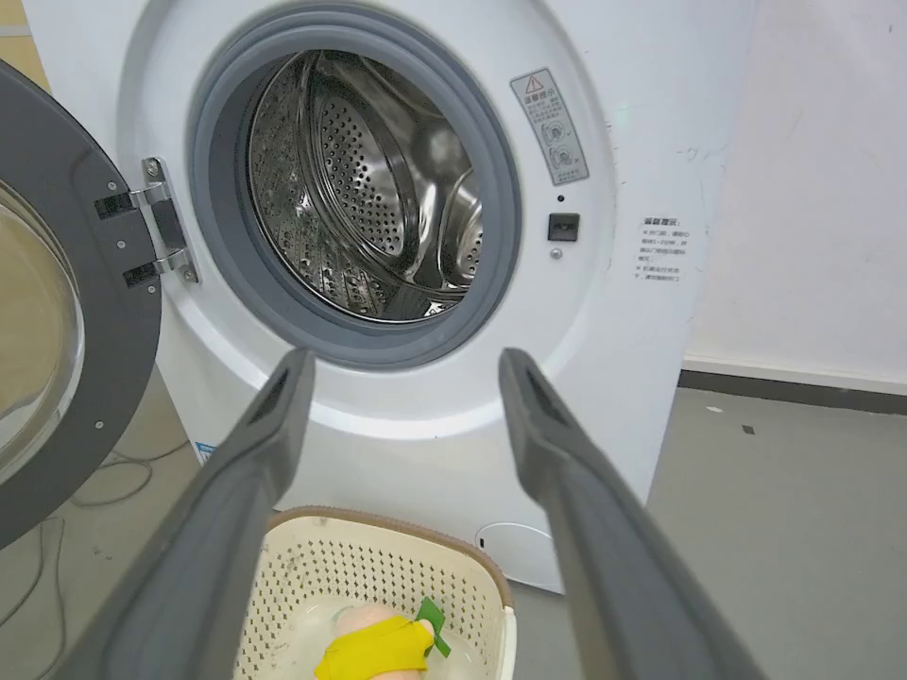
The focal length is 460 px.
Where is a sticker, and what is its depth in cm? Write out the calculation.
Position in the image: (537, 91)
Edges: (528, 73), (575, 181)
Span in pixels = sqrt((575 - 528)**2 + (181 - 73)**2) = 118 px
Real span ~ 8.1 cm
Depth = focal length * real span / span in pixels = 460 * 8.1 / 118 = 31.6 cm
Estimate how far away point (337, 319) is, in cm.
55.0
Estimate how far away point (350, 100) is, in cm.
72.8
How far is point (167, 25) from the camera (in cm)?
38.9
